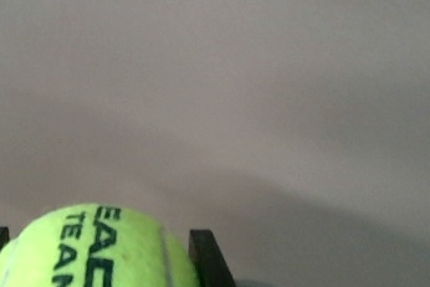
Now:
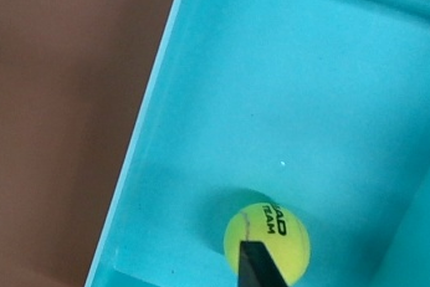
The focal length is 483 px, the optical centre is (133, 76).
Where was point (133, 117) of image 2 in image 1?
out of view
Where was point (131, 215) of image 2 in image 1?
out of view
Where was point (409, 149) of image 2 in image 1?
out of view
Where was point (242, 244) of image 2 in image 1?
on the gripper
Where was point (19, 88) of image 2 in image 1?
out of view
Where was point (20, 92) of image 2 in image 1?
out of view
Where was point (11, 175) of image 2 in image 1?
out of view
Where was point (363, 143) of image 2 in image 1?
out of view
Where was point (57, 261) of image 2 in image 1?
out of view
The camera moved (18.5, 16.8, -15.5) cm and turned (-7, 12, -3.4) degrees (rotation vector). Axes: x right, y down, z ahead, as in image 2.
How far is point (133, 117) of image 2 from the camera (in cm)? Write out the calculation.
Match in image 1: out of view, so can't triangulate
Depth ≈ 40.3 cm
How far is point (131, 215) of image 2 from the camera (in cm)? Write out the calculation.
Match in image 1: out of view, so can't triangulate
Depth ≈ 42.9 cm
